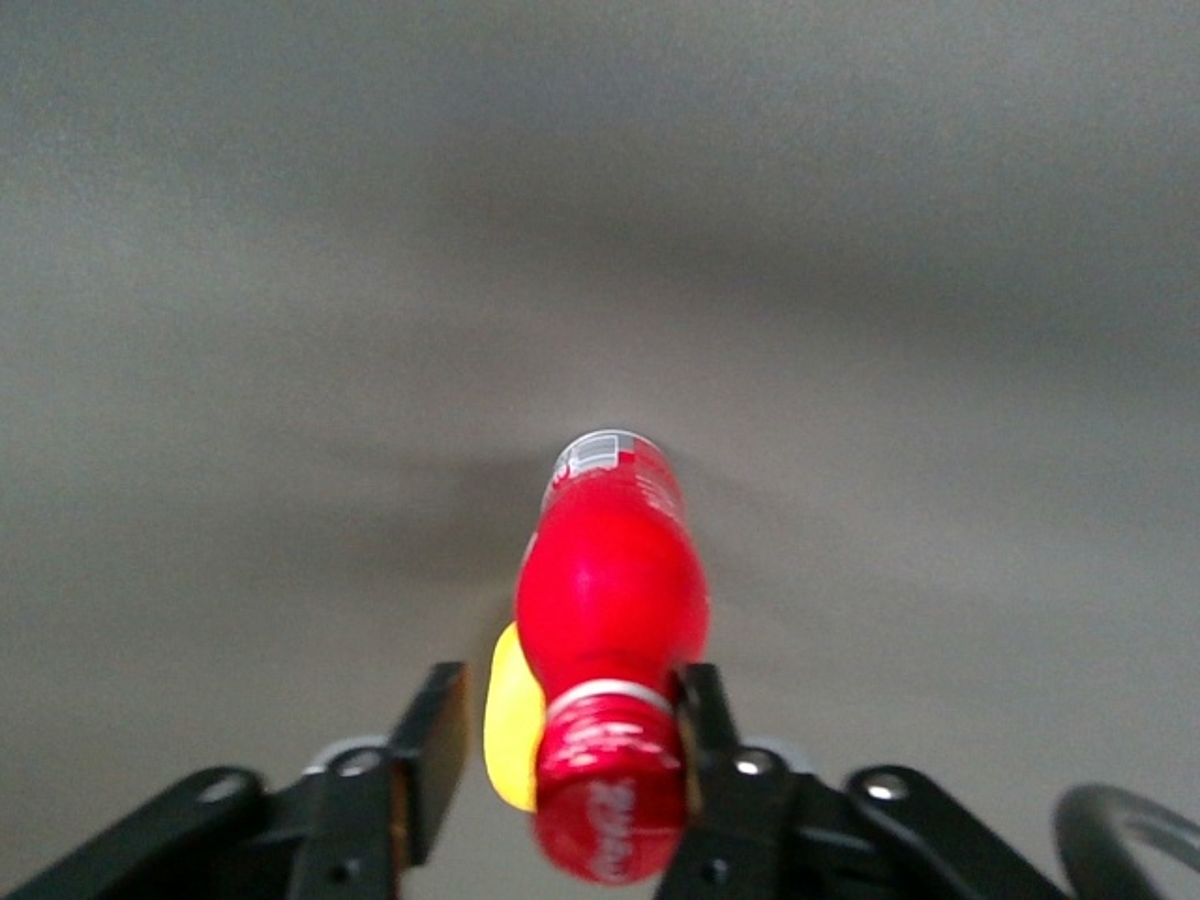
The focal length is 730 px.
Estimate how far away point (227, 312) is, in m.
0.271
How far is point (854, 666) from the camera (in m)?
0.317
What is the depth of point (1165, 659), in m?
0.325
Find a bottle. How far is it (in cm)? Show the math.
Pixel: (610, 585)
Edge pixels: (525, 657), (700, 657)
Apparent size = 700 - 525 = 175 px
Real size ≈ 3.9 cm
Depth = focal length × real size / apparent size = 730 × 3.9 / 175 = 16.3 cm
